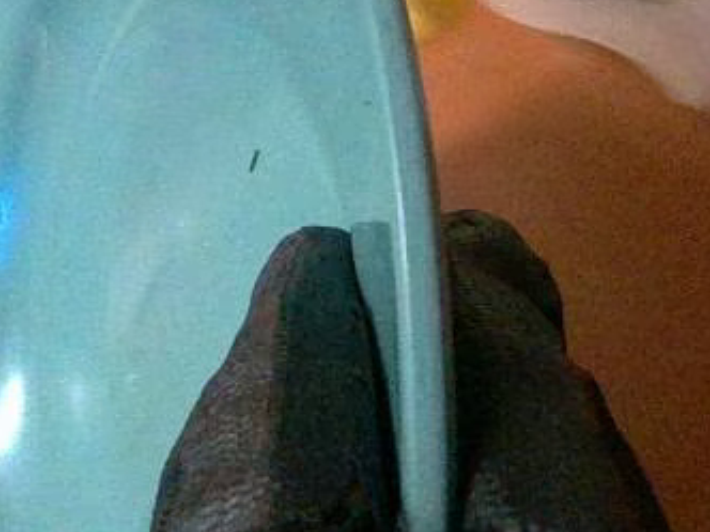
viewer distance to the spot at <469, 323> ... 7.4 centimeters
the spot at <653, 26> distance to camera ... 27.8 centimeters
the spot at <428, 509> camera range ... 6.3 centimeters
the spot at <11, 481> depth estimate ... 21.7 centimeters
the spot at <334, 454> z-depth ... 6.4 centimeters
the spot at <170, 65> z-depth ... 15.6 centimeters
camera depth of the spot at <649, 127> ... 27.5 centimeters
the spot at <11, 481> to the spot at <469, 323> straight line ... 17.9 centimeters
